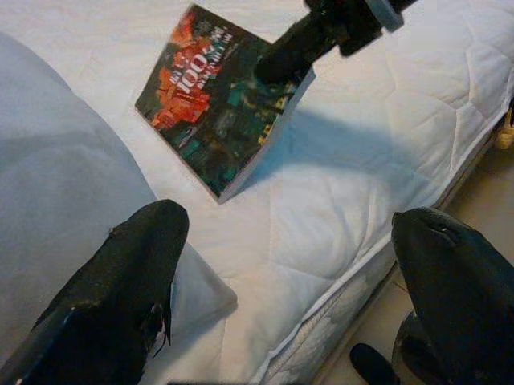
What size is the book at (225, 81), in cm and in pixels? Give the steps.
Actual span ≈ 14.9 cm
Endpoints: (177, 154), (256, 36)
Span in pixels = √((256 − 177)² + (154 − 36)²) = 142 px
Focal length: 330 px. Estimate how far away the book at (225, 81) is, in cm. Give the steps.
Depth = focal length × actual span / span in pixels = 330 × 14.9 / 142 = 34.6 cm
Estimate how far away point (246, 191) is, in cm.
34.0
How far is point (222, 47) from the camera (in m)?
0.333
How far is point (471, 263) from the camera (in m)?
0.070
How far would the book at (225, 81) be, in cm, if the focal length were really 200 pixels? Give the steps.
Depth = focal length × actual span / span in pixels = 200 × 14.9 / 142 = 21.0 cm
